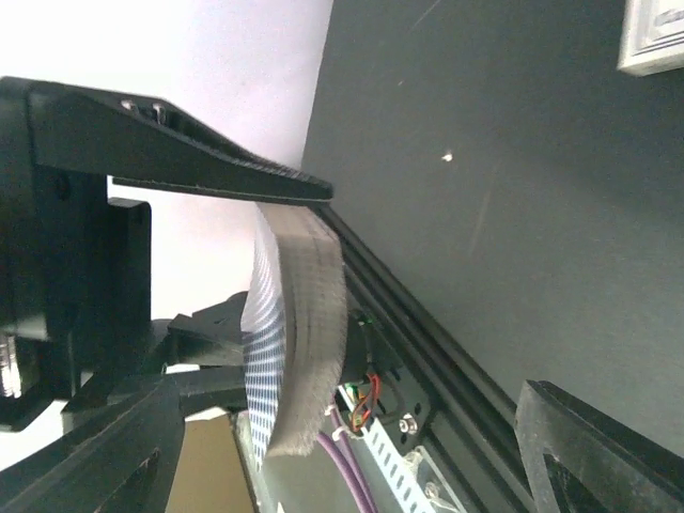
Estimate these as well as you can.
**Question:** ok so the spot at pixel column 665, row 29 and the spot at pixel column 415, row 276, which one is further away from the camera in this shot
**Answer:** the spot at pixel column 415, row 276

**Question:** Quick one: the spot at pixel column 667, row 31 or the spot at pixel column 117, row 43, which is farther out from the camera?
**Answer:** the spot at pixel column 117, row 43

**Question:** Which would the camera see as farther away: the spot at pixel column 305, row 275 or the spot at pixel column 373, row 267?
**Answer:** the spot at pixel column 373, row 267

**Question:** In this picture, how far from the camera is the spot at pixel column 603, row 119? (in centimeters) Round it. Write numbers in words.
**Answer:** twenty centimetres

